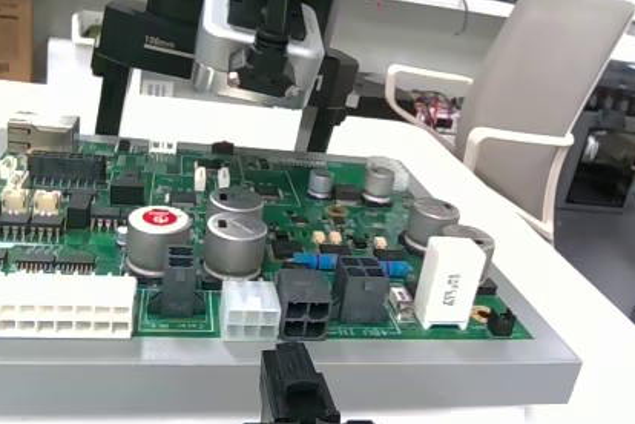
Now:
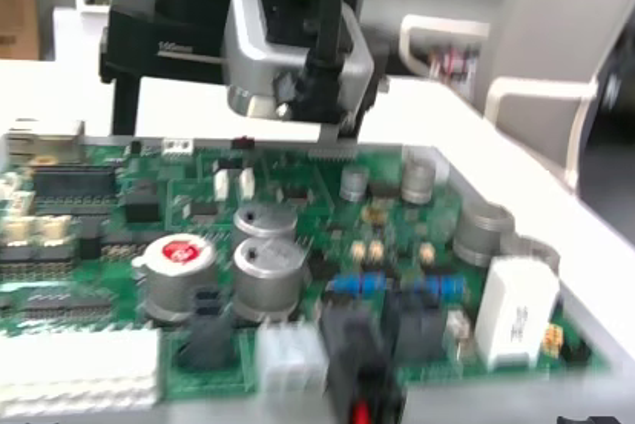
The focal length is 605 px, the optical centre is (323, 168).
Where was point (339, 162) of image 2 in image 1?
[309, 167]
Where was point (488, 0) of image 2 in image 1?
[474, 54]
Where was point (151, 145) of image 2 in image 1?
[138, 144]
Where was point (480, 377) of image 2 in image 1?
[416, 335]
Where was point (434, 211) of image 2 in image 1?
[392, 212]
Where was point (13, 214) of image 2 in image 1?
[12, 186]
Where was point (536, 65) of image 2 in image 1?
[515, 115]
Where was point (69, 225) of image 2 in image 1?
[62, 200]
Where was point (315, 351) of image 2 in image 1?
[271, 300]
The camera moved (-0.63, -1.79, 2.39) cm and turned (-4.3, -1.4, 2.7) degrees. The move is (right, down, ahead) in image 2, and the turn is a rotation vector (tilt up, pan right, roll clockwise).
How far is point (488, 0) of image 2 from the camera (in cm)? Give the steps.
Same point in image 1: (474, 54)
Lens distortion: small
Without the rotation = (474, 54) rotated by (4.3, 1.4, -2.7) degrees = (486, -2)
Parallax in x = 486 - 488 = -2 px, too small to triangulate
Depth by eye ≈ 303.2 cm
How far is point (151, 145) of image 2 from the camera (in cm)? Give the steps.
Same point in image 1: (138, 144)
Lens distortion: small
Without the rotation = (138, 144) rotated by (4.3, 1.4, -2.7) degrees = (151, 107)
Parallax in y = 107 - 145 = -38 px
Pixels from centre = 107 - 168 = -61 px
Depth = (focal length * move down - pixels from centre * move ahead) / parallax = (605 * (-1.79) - (-61) * 2.39) / (-38) = (-1082.95 - (-145.79)) / (-38) = -937.16 / (-38) = 24.7 cm
